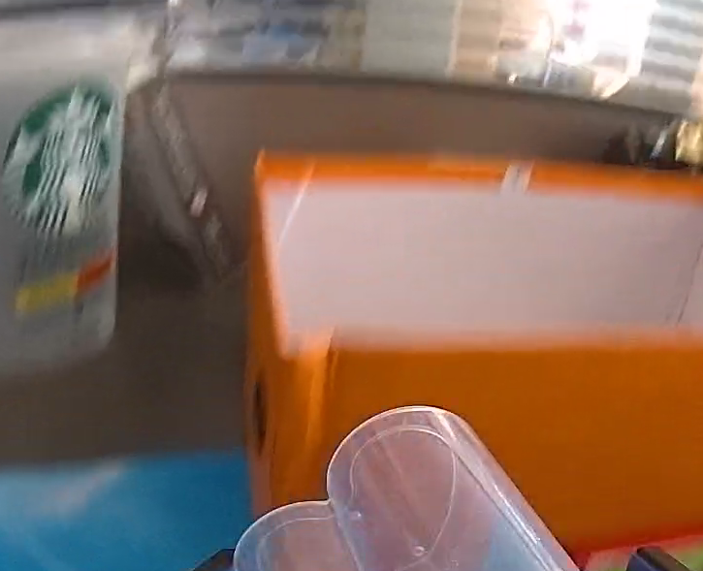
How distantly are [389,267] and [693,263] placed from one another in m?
0.203

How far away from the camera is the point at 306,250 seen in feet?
1.279

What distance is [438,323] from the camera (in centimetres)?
42.3

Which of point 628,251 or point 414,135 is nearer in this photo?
point 628,251

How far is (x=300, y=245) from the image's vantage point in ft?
1.272

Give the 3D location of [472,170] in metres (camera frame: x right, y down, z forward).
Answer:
(0.064, -0.063, 0.387)

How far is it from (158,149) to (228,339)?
11.8cm

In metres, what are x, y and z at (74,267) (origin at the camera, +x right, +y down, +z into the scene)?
(-0.143, -0.012, 0.354)

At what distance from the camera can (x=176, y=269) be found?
0.491m

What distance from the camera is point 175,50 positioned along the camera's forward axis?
48.3 cm

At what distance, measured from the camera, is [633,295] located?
438 millimetres

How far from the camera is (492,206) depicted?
0.397 meters

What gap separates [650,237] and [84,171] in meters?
0.326

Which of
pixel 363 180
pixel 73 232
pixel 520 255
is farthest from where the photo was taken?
pixel 520 255

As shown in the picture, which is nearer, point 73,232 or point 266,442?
point 266,442

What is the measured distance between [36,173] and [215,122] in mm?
201

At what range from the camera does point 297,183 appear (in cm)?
37.3

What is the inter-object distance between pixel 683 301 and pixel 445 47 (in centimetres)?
24.6

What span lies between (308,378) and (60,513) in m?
0.145

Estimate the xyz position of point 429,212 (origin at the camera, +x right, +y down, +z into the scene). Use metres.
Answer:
(0.042, -0.040, 0.392)

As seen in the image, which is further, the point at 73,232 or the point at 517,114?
the point at 517,114

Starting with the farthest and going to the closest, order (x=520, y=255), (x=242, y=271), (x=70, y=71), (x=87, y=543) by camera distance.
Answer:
(x=242, y=271) → (x=520, y=255) → (x=70, y=71) → (x=87, y=543)

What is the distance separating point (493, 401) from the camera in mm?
211
